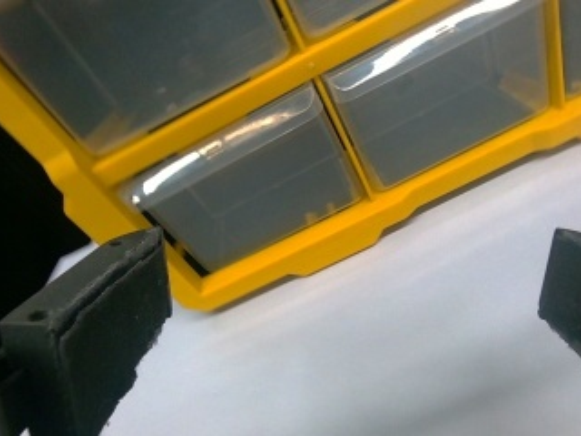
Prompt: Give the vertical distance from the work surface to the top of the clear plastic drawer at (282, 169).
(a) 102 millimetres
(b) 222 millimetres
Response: (a) 102 millimetres

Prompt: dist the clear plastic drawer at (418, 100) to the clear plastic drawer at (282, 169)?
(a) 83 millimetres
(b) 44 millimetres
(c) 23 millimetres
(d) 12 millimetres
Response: (a) 83 millimetres

